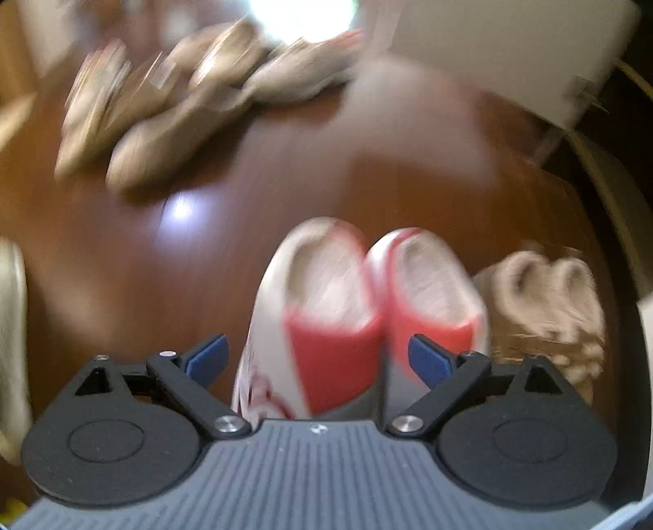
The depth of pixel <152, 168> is 329 mm.
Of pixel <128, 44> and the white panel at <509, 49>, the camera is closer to the white panel at <509, 49>.
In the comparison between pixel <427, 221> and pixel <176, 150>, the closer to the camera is pixel <176, 150>.
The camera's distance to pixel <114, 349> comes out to 260 mm.
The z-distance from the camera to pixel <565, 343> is 234 mm.
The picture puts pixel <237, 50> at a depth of 428 mm.
